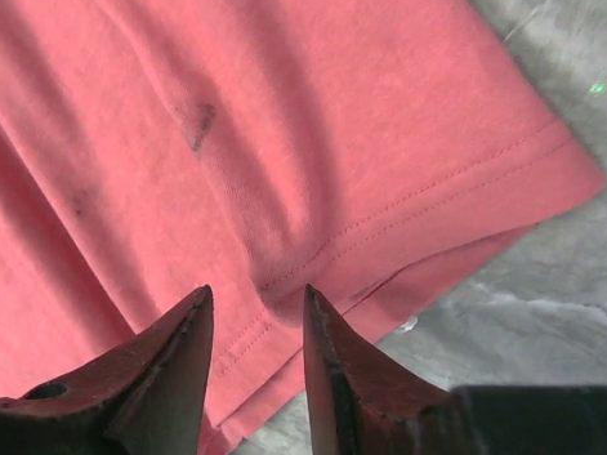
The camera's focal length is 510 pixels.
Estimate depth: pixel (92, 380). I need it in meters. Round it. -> The depth is 0.08 m.
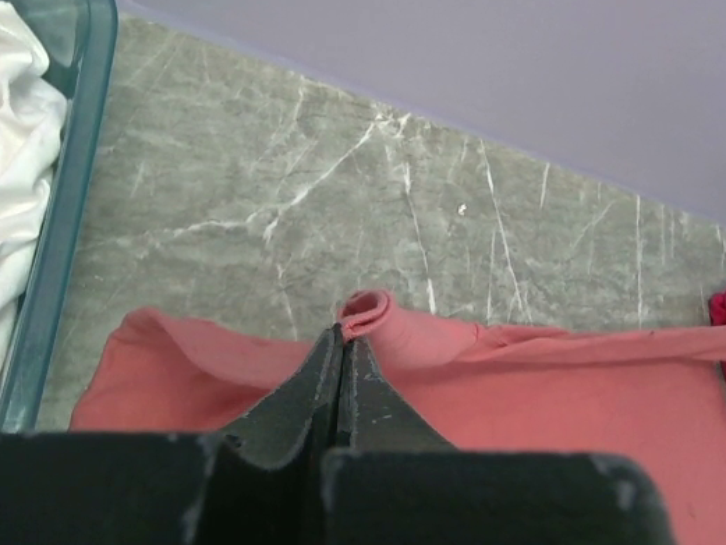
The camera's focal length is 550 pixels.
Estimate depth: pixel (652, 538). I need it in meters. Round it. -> The depth is 0.03 m.
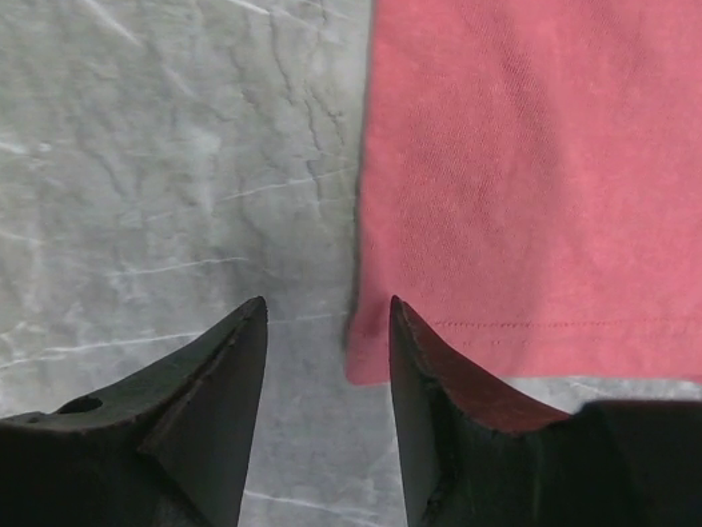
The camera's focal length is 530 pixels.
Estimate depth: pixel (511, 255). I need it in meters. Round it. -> The depth is 0.16 m.
